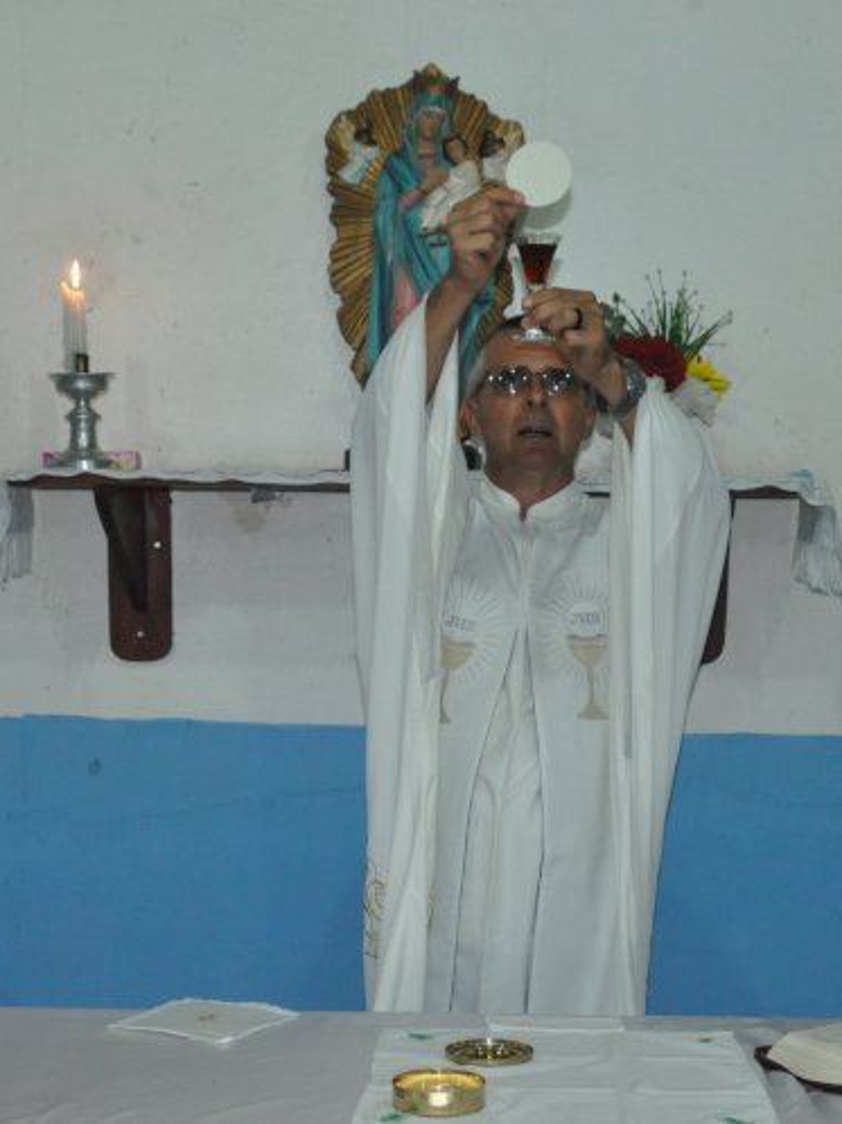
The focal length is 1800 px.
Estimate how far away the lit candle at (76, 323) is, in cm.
341.2
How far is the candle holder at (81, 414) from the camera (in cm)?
344.9
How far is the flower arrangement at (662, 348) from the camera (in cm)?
343.2
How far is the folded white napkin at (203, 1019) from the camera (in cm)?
205.3
